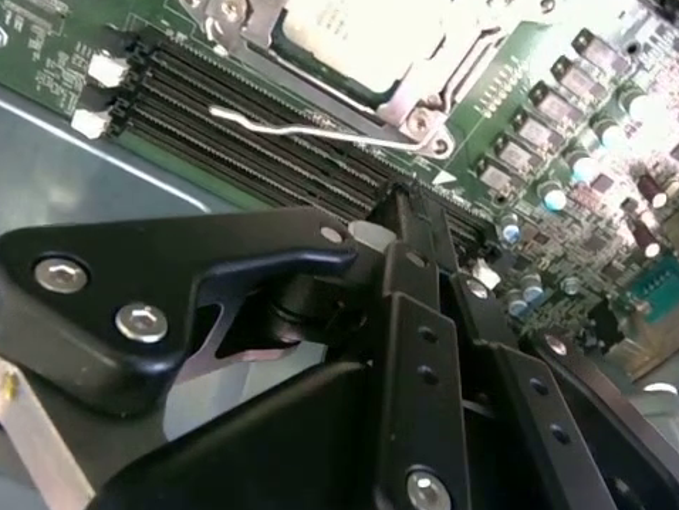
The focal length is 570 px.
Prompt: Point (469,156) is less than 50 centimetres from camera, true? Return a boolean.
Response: True

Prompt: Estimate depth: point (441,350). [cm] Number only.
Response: 9.2

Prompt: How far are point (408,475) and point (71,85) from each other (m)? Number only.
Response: 0.189

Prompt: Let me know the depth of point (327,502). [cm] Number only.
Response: 6.7

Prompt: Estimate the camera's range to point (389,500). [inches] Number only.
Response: 2.4

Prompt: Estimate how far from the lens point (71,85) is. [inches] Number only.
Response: 7.9

